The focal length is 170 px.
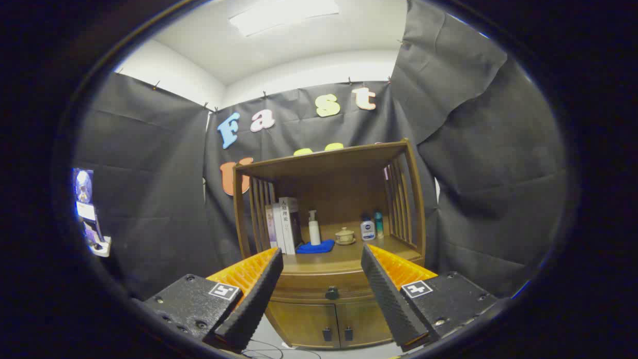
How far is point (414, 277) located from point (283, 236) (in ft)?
2.049

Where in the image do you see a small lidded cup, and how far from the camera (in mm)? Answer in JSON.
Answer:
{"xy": [344, 235], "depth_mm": 682}

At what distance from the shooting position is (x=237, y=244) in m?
1.065

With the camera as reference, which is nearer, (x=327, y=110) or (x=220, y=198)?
(x=220, y=198)

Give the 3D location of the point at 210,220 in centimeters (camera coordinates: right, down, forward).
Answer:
(-83.9, 36.0, 104.2)

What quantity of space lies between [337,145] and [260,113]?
77.4 centimetres

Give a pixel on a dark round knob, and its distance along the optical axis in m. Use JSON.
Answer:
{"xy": [332, 292], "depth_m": 0.366}

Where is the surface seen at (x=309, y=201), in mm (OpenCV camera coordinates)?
(-46, 125, 811)

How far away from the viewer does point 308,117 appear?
1296 mm

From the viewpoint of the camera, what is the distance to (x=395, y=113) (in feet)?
4.084

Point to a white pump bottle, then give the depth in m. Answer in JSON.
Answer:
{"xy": [314, 229], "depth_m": 0.734}

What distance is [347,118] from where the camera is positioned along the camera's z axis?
1.275 m

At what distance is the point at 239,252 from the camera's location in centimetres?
105.3

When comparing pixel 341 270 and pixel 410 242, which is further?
pixel 410 242

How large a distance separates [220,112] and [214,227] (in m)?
1.232

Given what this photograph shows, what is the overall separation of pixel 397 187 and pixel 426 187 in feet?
2.155

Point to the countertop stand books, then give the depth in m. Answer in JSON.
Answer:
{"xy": [284, 225], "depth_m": 0.637}

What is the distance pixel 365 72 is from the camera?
60.66 inches

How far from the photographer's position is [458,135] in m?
0.650

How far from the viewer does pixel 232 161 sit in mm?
1182

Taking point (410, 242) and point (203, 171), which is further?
point (203, 171)
